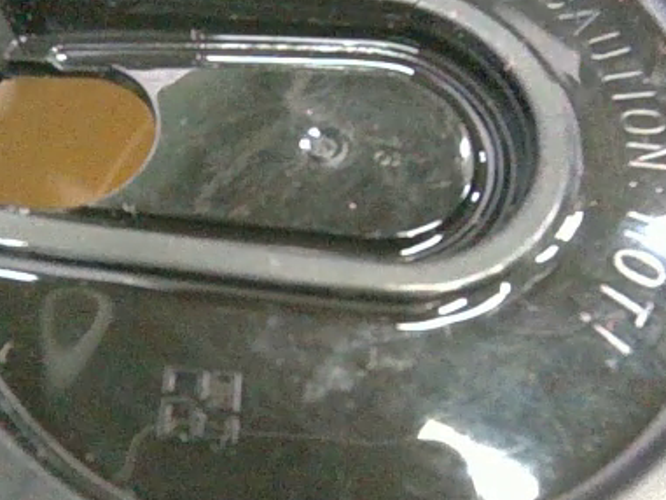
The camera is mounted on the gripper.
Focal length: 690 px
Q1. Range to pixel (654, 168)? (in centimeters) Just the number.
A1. 6.4

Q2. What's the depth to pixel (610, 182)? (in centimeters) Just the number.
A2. 6.3

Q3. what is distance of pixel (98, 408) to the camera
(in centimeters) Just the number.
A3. 4.8

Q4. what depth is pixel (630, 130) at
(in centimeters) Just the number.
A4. 6.7

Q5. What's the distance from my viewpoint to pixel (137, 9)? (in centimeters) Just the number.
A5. 6.7

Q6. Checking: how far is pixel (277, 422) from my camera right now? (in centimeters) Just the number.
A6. 4.9

